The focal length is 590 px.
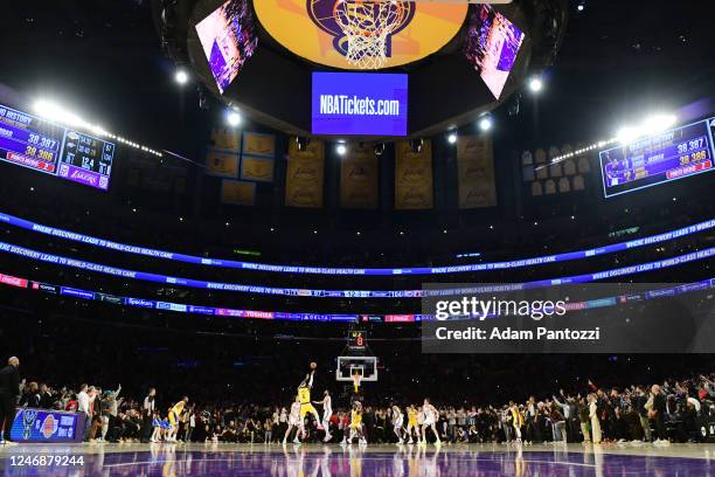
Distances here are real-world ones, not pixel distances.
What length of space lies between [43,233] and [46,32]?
1251 cm

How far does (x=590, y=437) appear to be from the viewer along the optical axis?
20594 millimetres

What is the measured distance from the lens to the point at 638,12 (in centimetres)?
2022

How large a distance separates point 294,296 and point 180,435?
14.2m

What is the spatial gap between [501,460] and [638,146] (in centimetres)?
2264

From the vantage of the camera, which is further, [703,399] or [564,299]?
[564,299]

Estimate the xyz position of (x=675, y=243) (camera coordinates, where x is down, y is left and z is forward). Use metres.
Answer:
(0.27, -16.64, 30.67)

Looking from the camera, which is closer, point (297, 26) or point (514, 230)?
point (297, 26)

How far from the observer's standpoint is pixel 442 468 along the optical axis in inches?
347

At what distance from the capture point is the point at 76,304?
3162cm

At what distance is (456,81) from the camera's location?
17906 mm

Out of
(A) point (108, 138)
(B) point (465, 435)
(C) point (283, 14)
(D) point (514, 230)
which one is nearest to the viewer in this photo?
(C) point (283, 14)

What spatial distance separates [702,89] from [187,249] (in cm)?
2945

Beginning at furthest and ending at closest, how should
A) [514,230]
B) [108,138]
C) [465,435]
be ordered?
1. [514,230]
2. [108,138]
3. [465,435]

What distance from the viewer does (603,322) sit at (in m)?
34.5

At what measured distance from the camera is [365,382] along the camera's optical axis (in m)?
35.8

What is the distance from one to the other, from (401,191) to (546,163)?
8602 mm

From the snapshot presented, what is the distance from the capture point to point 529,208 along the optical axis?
36438mm

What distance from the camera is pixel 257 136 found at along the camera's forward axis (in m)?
34.3

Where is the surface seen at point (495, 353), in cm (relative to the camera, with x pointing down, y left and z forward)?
(740, -891, 3775)

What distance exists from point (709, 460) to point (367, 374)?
62.9 ft

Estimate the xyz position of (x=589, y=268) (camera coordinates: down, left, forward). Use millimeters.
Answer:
(1769, -13769, 34844)

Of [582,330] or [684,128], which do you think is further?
[582,330]
